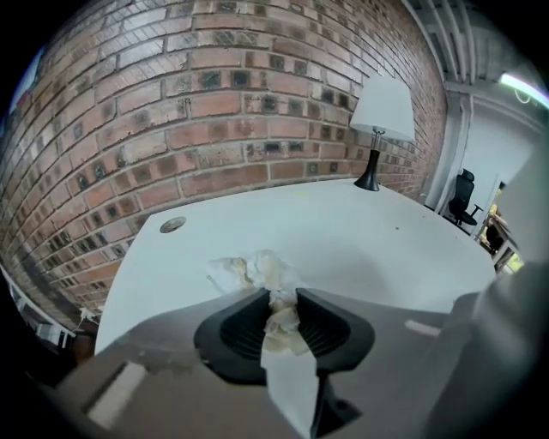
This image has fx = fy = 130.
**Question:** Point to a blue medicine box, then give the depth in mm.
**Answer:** blue medicine box not found

